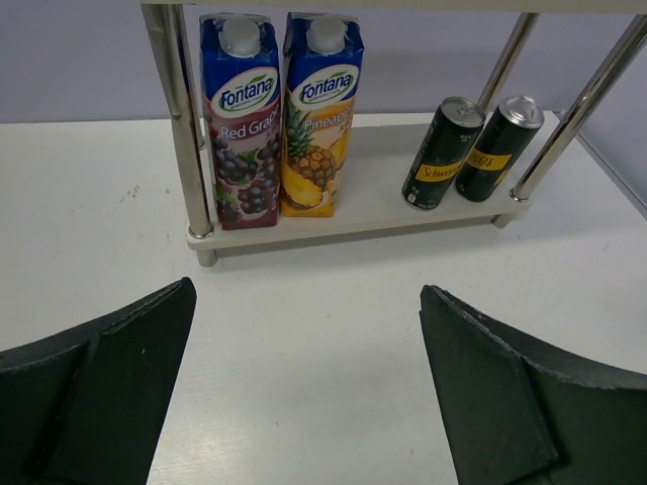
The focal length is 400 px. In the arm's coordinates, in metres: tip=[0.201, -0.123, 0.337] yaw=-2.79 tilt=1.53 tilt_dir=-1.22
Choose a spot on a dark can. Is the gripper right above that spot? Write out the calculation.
Dark can: at (459, 118)
Where the gripper would land: (269, 452)
Gap right in the image ≈ 0.173 m
Gap up in the image ≈ 0.305 m
Image right, in the arm's axes = (cos(yaw), sin(yaw)) = (cos(-2.79), sin(-2.79)) = (-0.939, -0.344)
Image up, in the arm's axes = (-sin(yaw), cos(yaw)) = (0.344, -0.939)
Move = gap right × image right + gap up × image up = 0.173 × (-0.939, -0.344) + 0.305 × (0.344, -0.939) = (-0.058, -0.346) m
Target = tip + move = (0.201, -0.123) + (-0.058, -0.346) = (0.143, -0.469) m
Distance to move = √((-0.058)² + (-0.346)²) = 0.351 m
Lined up (within 0.02 m)? 0.351 ≥ 0.02, so no
